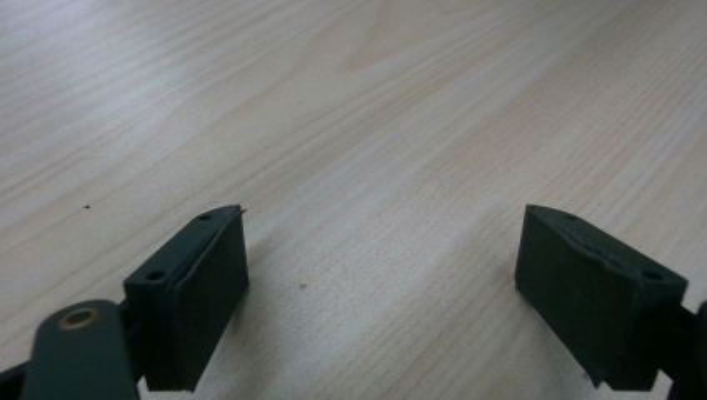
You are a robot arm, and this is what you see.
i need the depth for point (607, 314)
Depth: 2.4 inches.
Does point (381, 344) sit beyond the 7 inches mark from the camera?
No
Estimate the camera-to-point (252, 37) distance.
6.2 inches.
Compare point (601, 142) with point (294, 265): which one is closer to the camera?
point (294, 265)
